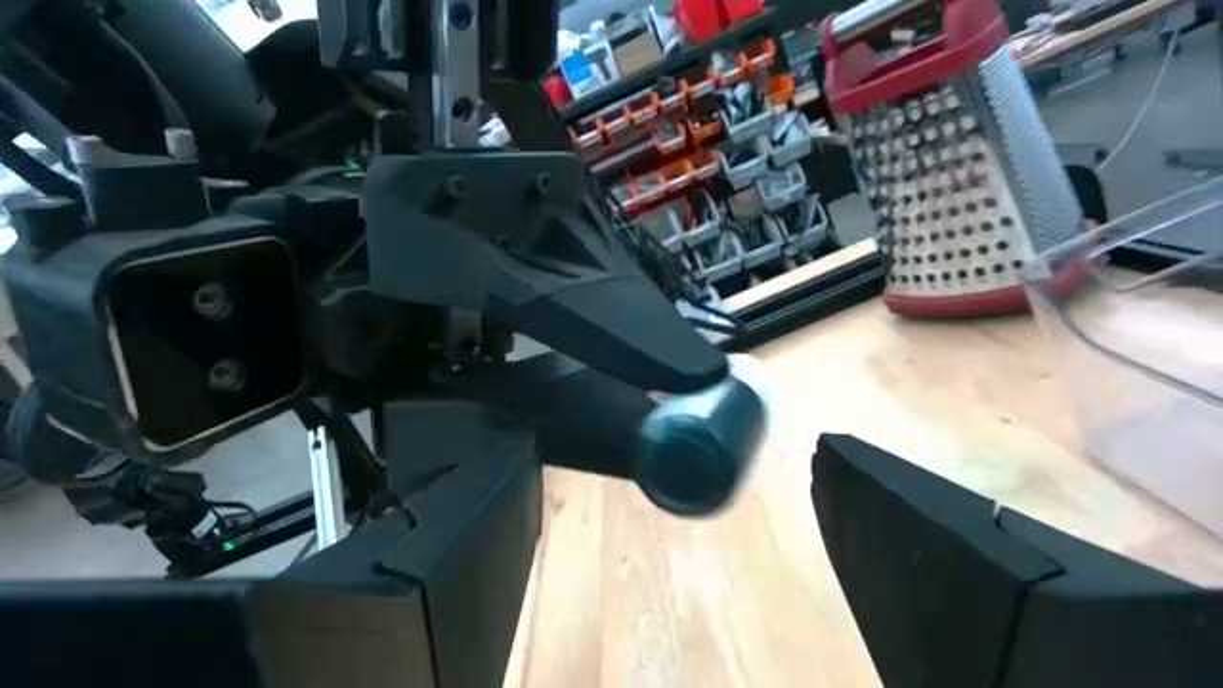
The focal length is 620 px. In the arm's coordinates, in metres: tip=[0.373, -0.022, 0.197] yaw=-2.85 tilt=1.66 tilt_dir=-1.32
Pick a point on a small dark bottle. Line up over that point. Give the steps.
Small dark bottle: pixel (667, 444)
Going straight down, the gripper lands at: (674, 453)
Gap right in the image: about 0.000 m
Gap up in the image: about -0.005 m
Image right, in the arm's axes = (cos(yaw), sin(yaw)) = (cos(-2.85), sin(-2.85)) = (-0.958, -0.287)
Image up, in the arm's axes = (-sin(yaw), cos(yaw)) = (0.287, -0.958)
Move = gap right * image right + gap up * image up = 0.000 * (-0.958, -0.287) + (-0.005) * (0.287, -0.958) = (-0.001, 0.005) m
Goal = tip + move = (0.373, -0.022) + (-0.001, 0.005) = (0.372, -0.017) m
Distance to move = sqrt((-0.001)^2 + 0.005^2) = 0.005 m
Already lined up (within 0.02 m)? 0.005 < 0.02, so yes
